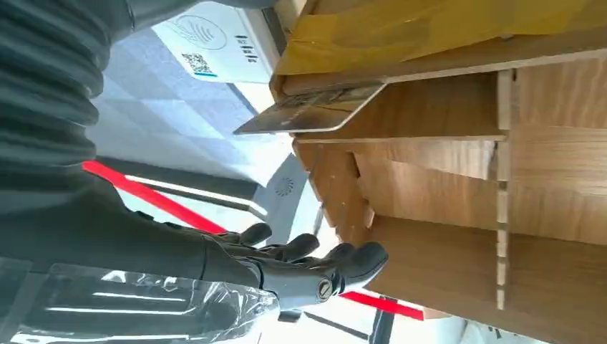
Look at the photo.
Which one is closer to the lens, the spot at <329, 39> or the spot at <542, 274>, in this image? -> spot at <329, 39>
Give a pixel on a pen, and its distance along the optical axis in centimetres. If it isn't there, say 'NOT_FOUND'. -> NOT_FOUND
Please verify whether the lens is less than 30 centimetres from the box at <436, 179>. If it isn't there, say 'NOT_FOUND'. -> Yes.
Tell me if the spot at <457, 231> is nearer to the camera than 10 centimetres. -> No.
